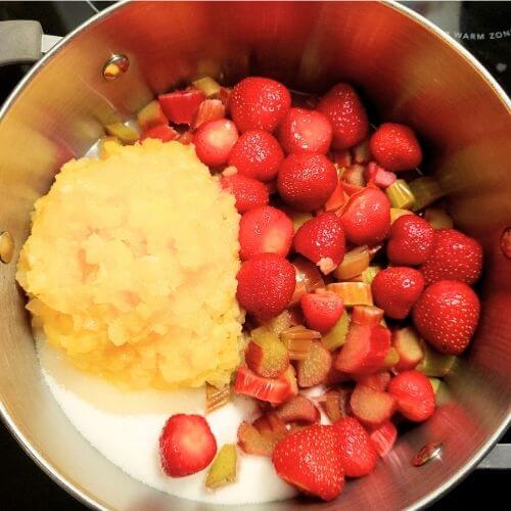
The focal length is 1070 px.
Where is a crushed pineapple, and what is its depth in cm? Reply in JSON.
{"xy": [137, 269], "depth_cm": 53.3}
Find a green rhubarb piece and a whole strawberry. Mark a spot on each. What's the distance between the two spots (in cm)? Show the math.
Green rhubarb piece: at (223, 467), depth: about 54.4 cm
Whole strawberry: at (312, 461), depth: about 52.6 cm
Difference across the image: about 4.5 cm
Depth difference = 54.4 - 52.6 = 1.8 cm
Distance = sqrt(difference across the image^2 + depth difference^2) = sqrt(4.5^2 + 1.8^2) = 4.8 cm
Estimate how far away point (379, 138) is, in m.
0.582
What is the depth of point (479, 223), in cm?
57.2
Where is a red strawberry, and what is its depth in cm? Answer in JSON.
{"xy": [447, 316], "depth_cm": 55.2}
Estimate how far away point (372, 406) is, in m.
0.554
